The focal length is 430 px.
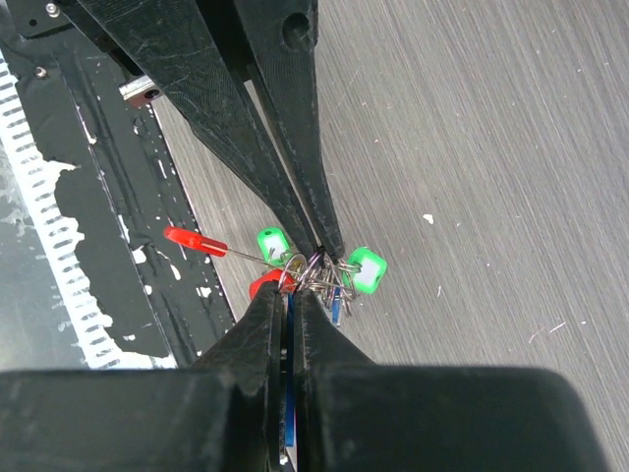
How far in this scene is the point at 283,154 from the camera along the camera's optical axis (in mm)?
131

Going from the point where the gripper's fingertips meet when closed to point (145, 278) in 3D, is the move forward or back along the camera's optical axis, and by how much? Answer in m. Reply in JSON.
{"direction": "forward", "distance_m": 0.208}

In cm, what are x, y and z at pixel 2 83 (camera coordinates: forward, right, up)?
(35.0, -26.6, 13.0)

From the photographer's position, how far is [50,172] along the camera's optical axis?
1.153ft

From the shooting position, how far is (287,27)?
0.109 meters

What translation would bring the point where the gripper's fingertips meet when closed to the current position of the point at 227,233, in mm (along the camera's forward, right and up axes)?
(217, -67, 22)

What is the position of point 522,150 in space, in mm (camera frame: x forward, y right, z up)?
(391, 188, 77)

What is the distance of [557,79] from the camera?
1.301 ft

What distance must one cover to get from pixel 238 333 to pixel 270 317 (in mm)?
13

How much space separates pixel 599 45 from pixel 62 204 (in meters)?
0.502

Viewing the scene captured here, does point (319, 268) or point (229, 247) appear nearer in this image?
point (319, 268)

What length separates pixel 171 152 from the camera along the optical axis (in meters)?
0.364

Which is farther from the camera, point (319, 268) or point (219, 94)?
point (319, 268)

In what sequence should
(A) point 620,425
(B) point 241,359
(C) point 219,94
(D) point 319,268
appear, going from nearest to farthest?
(B) point 241,359, (C) point 219,94, (D) point 319,268, (A) point 620,425

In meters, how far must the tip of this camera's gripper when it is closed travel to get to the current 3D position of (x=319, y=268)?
0.018

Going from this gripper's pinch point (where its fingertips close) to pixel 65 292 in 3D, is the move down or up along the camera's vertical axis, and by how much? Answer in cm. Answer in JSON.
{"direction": "down", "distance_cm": 2.8}

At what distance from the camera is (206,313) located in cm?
36.2

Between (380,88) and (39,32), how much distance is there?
0.296 m

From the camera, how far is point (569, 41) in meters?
0.399

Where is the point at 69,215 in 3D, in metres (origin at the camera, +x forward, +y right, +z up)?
(0.352, -0.208, 0.017)

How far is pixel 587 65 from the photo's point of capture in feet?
1.310

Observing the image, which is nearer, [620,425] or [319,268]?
[319,268]

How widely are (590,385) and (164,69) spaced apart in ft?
1.452

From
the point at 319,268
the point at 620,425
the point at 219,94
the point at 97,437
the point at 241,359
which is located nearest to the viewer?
the point at 97,437

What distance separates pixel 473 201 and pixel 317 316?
316mm

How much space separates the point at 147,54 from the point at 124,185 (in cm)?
28.6

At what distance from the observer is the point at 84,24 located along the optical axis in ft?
0.359
